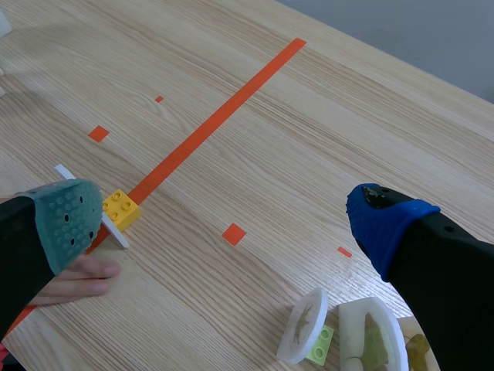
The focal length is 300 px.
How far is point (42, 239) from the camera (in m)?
0.088
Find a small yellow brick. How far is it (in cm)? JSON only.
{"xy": [120, 209], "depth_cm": 31.8}
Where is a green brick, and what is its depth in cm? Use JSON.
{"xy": [318, 353], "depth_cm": 28.0}
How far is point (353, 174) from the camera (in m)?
0.375
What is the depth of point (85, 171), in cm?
35.5
